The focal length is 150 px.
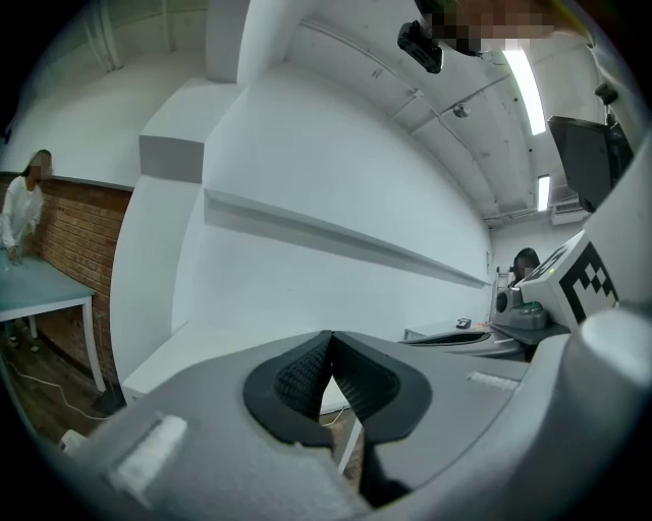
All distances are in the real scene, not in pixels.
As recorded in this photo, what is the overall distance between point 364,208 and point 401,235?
418 mm

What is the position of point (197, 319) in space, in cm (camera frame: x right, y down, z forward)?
(-72.3, 34.2, 66.6)

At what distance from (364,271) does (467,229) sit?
228.2 cm

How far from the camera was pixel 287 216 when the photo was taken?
0.884 m

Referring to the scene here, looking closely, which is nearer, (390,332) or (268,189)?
(268,189)

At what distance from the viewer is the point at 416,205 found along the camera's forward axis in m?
1.330

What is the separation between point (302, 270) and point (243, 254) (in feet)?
1.183

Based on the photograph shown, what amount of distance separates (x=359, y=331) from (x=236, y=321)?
86.1cm

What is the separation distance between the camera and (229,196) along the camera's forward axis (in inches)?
27.17

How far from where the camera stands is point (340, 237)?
110.0 cm

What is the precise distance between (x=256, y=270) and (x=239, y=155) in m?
0.656

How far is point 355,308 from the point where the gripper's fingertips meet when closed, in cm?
107.2

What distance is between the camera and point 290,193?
0.797 metres

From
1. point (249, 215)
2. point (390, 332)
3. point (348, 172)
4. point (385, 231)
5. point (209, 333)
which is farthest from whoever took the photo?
point (390, 332)

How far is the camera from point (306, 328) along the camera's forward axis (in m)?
0.937

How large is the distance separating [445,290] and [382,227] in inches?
60.55

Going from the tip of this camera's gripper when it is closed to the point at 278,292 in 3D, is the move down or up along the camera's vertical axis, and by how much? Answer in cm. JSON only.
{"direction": "down", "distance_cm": 15.8}

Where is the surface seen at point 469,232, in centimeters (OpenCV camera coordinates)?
(242.3, -42.8, 207.4)

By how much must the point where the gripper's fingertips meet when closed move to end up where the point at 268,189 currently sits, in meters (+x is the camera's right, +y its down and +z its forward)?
(-0.321, -0.412, 0.634)

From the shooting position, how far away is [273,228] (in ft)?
2.951

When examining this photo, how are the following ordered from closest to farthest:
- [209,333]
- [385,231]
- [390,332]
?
[209,333]
[385,231]
[390,332]

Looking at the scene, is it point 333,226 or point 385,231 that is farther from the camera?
point 385,231

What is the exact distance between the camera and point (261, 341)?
0.722 m

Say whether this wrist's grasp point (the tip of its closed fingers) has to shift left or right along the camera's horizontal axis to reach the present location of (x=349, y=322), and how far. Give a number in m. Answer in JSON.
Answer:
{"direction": "right", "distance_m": 0.155}

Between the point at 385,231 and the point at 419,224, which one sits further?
the point at 419,224

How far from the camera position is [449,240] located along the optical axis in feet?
5.336

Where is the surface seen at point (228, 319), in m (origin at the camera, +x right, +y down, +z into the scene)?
(-0.559, 0.349, 0.747)
